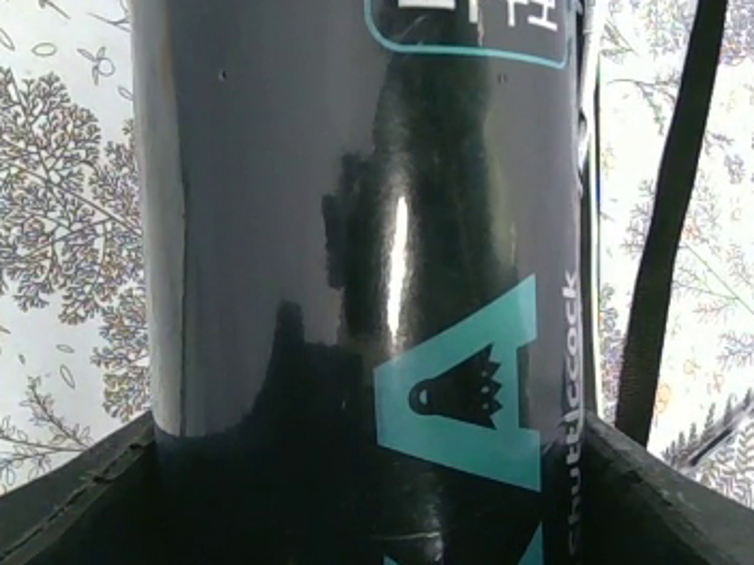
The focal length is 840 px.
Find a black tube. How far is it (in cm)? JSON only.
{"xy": [360, 146], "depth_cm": 9.6}
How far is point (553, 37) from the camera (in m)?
0.107
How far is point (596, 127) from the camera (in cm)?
41.7
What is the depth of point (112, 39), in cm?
28.3
